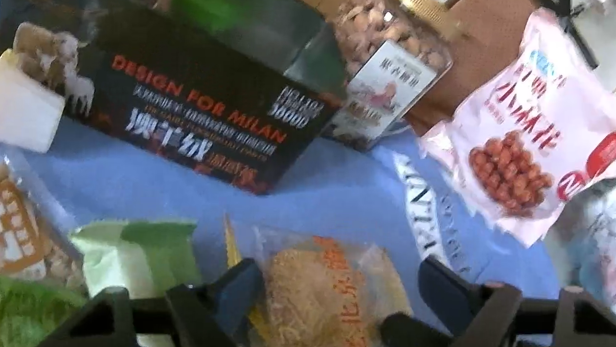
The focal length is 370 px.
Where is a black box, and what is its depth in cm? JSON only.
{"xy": [166, 46], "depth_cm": 14.4}
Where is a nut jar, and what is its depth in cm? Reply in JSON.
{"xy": [394, 33], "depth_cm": 26.5}
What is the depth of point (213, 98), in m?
0.169
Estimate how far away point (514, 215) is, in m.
0.443
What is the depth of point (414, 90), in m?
0.307
